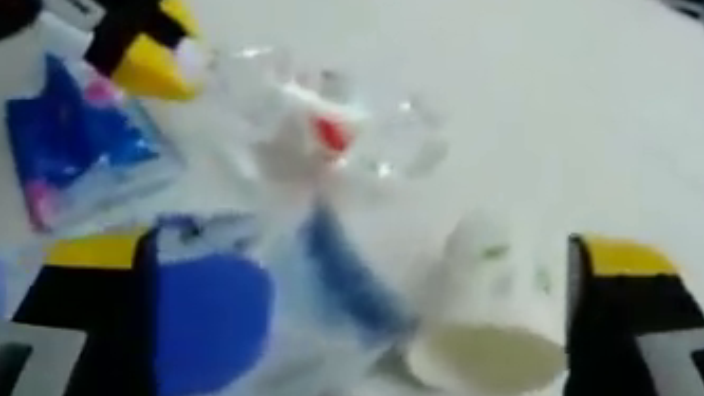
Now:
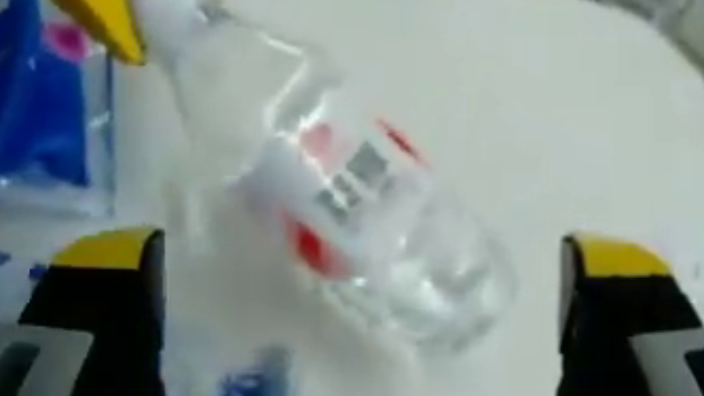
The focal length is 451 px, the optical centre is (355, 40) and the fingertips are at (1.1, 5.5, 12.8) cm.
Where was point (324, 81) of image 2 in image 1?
[287, 63]
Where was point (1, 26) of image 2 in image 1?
[50, 100]
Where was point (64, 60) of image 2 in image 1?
[98, 105]
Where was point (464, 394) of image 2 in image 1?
[446, 193]
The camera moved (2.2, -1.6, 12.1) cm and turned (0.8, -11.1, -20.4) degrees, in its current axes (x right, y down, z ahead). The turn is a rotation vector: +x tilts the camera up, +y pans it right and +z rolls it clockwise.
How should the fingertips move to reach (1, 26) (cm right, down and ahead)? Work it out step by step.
In image 1: (50, 100)
Lens distortion: too large to triangulate
Depth by eye: about 18.7 cm
Right of the camera: about -19.1 cm
Down from the camera: about -0.7 cm
From the fingertips = (right, down, depth) - fingertips = (-19.1, -0.7, 18.7) - (1.1, 5.5, 12.8) = (-20.2, -6.2, 5.9) cm
Would closing now pinch that exact spot? no
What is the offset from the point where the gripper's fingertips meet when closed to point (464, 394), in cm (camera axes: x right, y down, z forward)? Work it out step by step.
In image 1: (446, 193)
Lens distortion: too large to triangulate
Depth by eye: about 14.2 cm
Right of the camera: about 4.6 cm
Down from the camera: about 15.0 cm
From the fingertips = (right, down, depth) - fingertips = (4.6, 15.0, 14.2) - (1.1, 5.5, 12.8) = (3.5, 9.5, 1.4) cm
Would closing now pinch that exact spot? no
